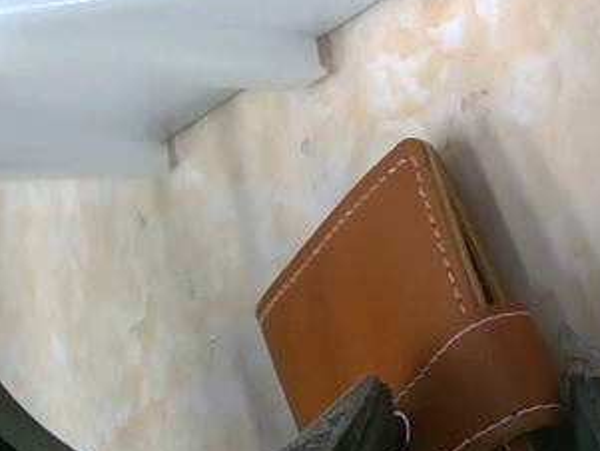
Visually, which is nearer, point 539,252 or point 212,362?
point 539,252

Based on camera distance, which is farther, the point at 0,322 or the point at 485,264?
the point at 0,322

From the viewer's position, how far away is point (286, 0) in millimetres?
178

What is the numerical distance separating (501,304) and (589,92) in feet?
0.130

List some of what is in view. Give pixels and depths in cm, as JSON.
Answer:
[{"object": "snap strap", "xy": [479, 380], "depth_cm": 14.1}]

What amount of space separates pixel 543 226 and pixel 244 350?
122 millimetres

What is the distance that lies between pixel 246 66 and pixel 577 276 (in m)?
0.087

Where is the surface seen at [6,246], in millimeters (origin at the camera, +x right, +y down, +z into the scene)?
(-132, 11, 447)

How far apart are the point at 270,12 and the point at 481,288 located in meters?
0.071

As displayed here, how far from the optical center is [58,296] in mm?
386

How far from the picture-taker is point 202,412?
28.0 centimetres

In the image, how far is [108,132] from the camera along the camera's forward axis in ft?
0.857

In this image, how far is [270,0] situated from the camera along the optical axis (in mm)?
175

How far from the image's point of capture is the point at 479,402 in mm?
140

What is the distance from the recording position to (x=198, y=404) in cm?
28.1

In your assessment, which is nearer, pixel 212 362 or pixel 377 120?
pixel 377 120

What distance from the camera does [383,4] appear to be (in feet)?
0.618

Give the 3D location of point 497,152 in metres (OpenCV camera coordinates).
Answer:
(0.037, -0.014, 0.161)
